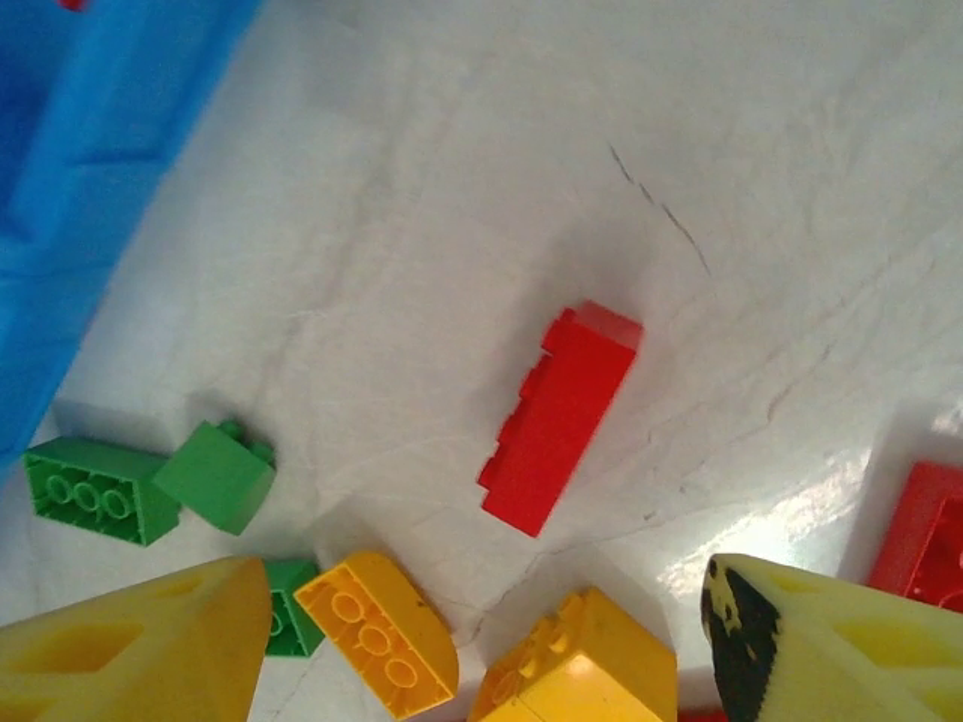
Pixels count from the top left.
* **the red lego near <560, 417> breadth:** 2.3 centimetres
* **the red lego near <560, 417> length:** 6.9 centimetres
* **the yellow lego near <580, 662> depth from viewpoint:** 17.9 centimetres
